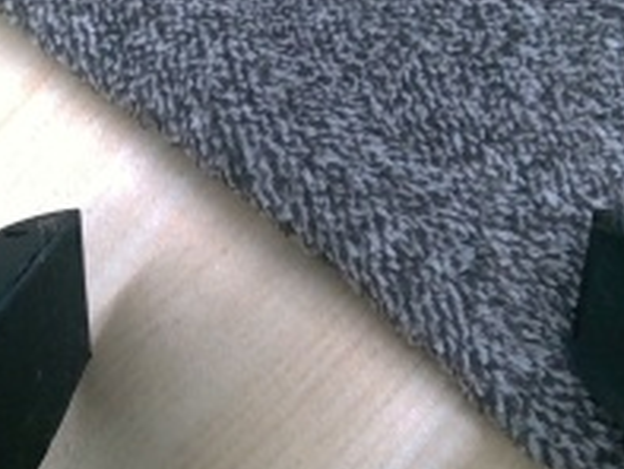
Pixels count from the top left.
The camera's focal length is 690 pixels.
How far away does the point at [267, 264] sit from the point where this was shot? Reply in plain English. Approximately 11.0 centimetres.
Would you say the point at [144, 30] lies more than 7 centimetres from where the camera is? Yes.
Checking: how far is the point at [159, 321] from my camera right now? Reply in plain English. Around 10.6 centimetres.
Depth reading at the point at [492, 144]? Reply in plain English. Depth: 9.8 centimetres.
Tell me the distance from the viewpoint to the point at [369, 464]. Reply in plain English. Estimated at 10.1 centimetres.
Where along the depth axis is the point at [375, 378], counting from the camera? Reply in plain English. Close to 10.5 centimetres.
